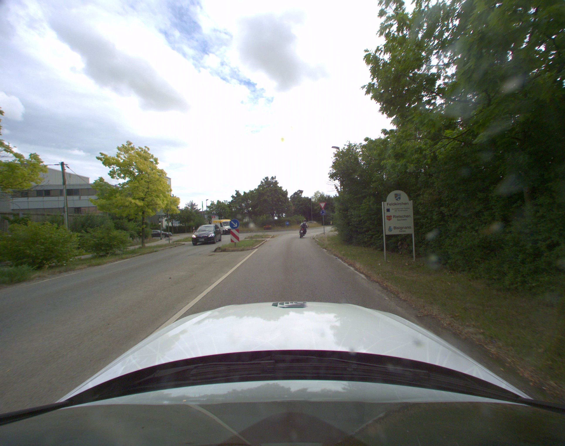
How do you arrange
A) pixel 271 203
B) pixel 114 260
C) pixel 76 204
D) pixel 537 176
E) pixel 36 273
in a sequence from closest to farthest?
pixel 537 176, pixel 36 273, pixel 114 260, pixel 271 203, pixel 76 204

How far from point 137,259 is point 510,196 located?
14421 mm

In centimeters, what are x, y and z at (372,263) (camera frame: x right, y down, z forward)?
(292, 140, 720)

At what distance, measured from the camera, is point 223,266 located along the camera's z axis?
752cm

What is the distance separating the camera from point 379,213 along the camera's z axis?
30.0 ft

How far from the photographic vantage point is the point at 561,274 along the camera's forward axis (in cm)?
351

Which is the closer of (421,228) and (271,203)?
(421,228)

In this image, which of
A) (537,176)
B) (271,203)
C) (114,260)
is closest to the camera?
(537,176)

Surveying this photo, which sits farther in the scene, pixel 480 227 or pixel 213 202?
pixel 213 202

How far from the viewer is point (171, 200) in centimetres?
1710

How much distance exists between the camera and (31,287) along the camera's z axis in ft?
20.0

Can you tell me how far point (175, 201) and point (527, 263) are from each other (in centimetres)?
1904

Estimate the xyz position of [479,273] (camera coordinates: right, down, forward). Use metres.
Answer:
(4.63, 1.23, 5.08)

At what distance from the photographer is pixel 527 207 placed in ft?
13.8

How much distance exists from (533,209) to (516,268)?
1.15 metres

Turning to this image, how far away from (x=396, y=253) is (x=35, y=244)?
15.1m

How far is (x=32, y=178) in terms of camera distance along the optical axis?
7038mm

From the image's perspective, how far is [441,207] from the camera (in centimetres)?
699

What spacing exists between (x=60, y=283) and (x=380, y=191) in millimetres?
13445

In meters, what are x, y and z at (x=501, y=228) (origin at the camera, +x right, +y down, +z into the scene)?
(4.64, 0.14, 4.57)

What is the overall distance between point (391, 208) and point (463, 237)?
107 inches

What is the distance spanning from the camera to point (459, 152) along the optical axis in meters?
5.16
